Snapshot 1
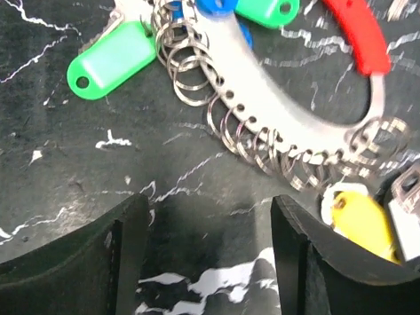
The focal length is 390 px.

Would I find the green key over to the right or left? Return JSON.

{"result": "left"}

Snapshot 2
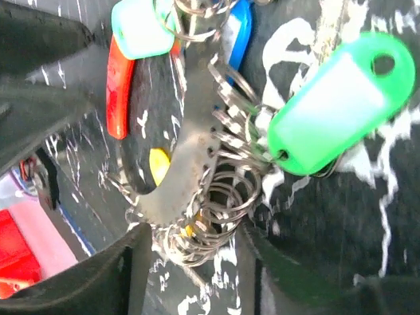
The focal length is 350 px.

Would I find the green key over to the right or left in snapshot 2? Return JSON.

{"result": "right"}

